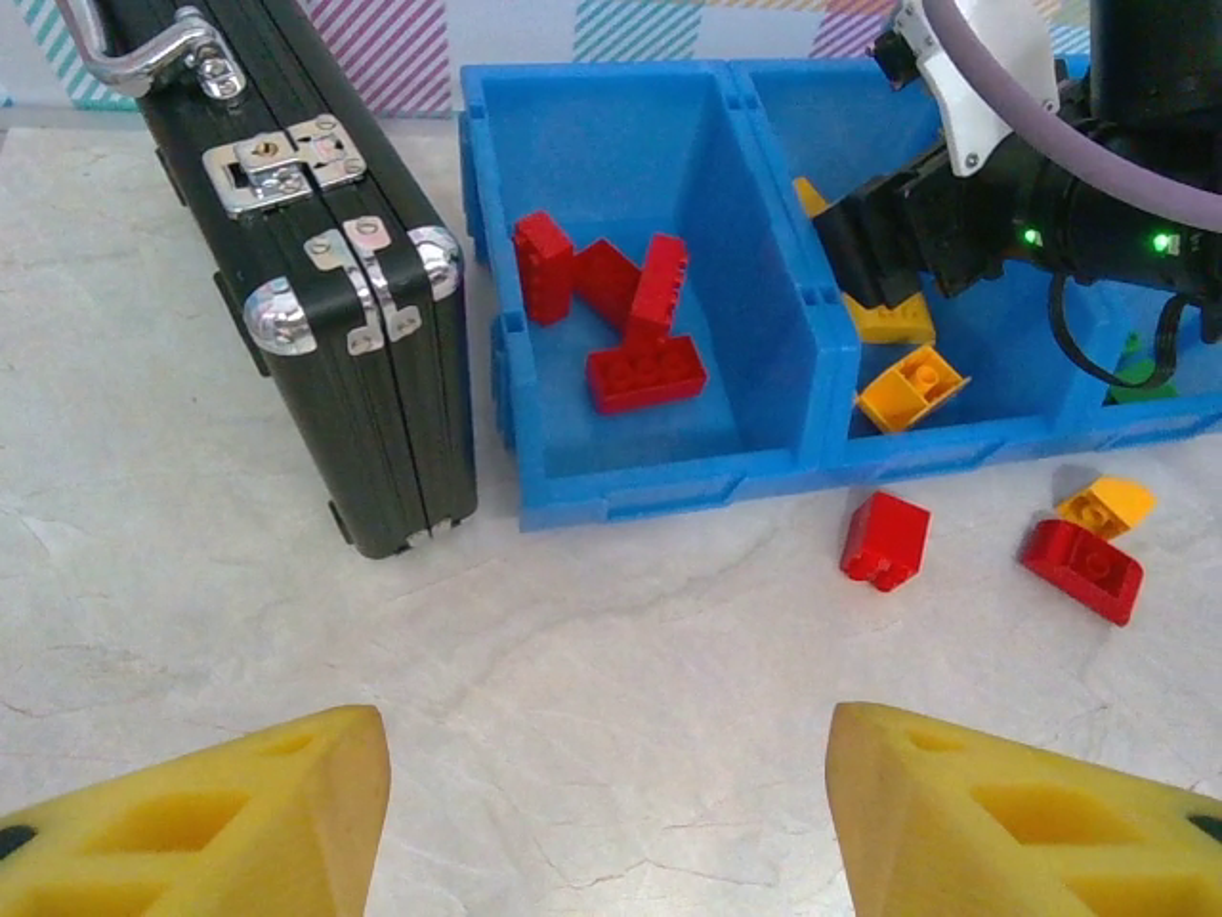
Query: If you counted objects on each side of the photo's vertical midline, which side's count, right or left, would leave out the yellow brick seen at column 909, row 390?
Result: left
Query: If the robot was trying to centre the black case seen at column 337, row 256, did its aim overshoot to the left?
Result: no
